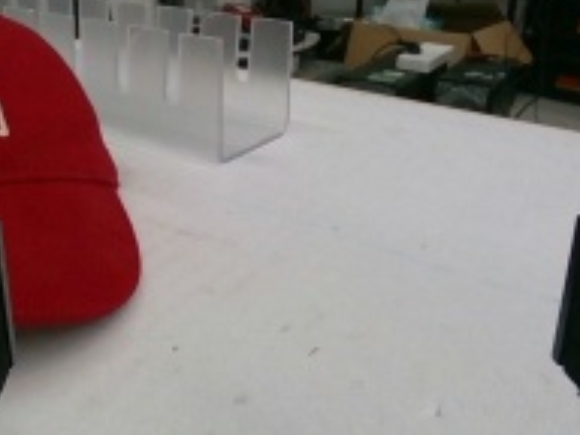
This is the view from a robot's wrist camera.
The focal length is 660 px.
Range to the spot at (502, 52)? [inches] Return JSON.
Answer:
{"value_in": 105.1}
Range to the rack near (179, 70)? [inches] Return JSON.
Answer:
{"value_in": 13.5}
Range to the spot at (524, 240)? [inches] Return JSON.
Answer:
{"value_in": 11.4}
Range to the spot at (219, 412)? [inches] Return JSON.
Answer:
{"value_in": 7.3}
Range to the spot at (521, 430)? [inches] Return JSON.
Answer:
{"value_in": 7.4}
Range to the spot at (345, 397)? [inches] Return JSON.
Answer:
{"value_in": 7.7}
